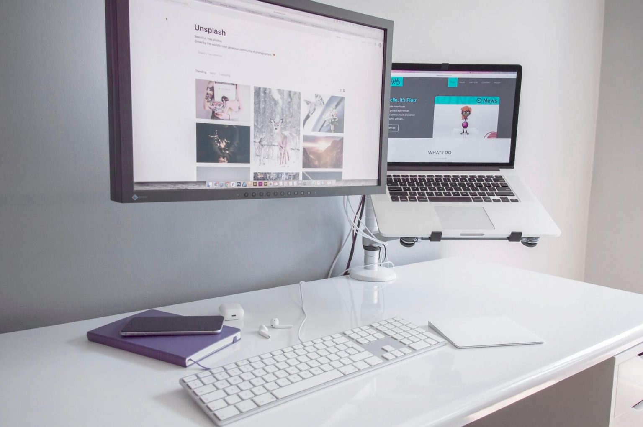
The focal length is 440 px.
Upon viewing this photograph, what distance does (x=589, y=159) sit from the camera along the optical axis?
166cm

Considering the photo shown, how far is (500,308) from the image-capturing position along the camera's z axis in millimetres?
825

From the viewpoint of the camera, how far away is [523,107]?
1479 millimetres

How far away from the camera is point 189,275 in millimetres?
902

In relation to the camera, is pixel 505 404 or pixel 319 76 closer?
pixel 505 404

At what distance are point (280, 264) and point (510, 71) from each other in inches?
29.7

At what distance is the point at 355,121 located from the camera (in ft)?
2.83

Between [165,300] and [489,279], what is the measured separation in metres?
0.72

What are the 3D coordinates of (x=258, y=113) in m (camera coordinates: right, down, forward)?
(-0.11, -0.17, 0.75)

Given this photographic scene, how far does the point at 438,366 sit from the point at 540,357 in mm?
151

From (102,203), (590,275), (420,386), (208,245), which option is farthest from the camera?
(590,275)

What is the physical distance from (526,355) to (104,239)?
0.71 m

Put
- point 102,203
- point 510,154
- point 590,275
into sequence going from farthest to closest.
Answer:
point 590,275 > point 510,154 > point 102,203

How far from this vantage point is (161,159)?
67 cm

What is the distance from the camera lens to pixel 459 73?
43.3 inches

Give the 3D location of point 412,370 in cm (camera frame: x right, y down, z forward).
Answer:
(12, 20, 56)

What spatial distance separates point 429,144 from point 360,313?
1.73 feet

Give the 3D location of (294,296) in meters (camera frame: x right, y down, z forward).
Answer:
(-0.06, 0.17, 0.90)

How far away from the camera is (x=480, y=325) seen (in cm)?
71

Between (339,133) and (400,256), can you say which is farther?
(400,256)

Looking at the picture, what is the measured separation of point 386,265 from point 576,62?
1060 mm

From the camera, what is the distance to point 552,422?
0.90m

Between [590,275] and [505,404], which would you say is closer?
[505,404]
